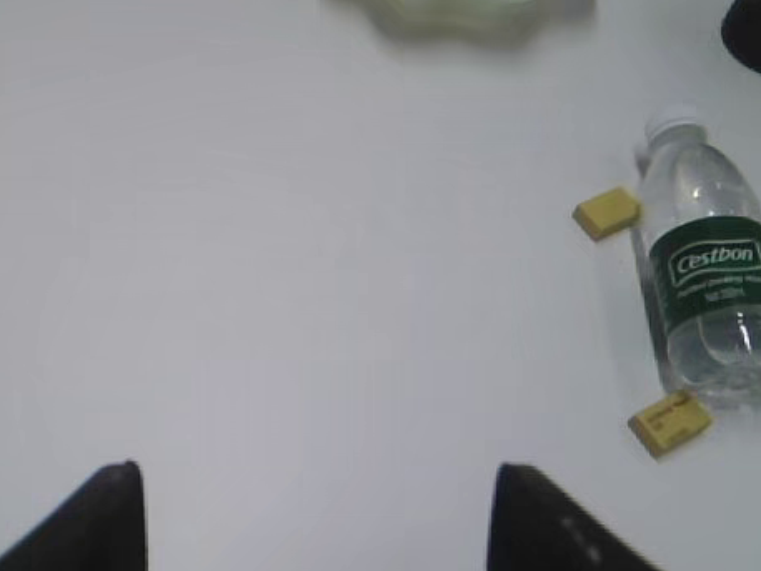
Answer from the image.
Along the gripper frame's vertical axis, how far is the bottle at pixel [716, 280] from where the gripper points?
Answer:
Down by 5.8 centimeters
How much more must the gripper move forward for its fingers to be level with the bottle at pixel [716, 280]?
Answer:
About 27.2 centimeters
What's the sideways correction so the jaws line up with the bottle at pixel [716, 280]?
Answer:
Right by 19.5 centimeters
